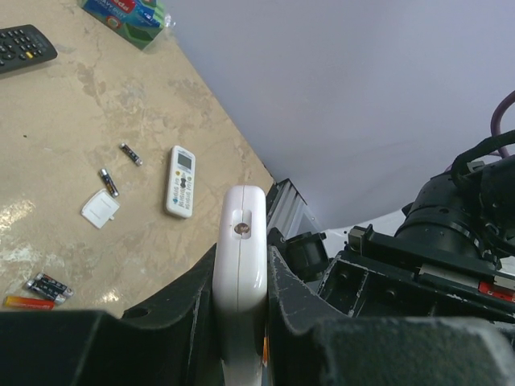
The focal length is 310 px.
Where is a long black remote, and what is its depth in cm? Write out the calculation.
Position in the image: (26, 47)
Edge pixels: (19, 26), (29, 66)
Size in the image = √((29 - 19)² + (66 - 26)²) = 41 px
Real size ≈ 5.2 cm
Depth = focal length · real size / size in the image = 310 · 5.2 / 41 = 39.3 cm
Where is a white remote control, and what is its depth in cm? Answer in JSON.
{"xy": [181, 178], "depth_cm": 53.4}
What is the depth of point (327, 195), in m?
0.86
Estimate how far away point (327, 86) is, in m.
0.70
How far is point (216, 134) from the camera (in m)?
0.70
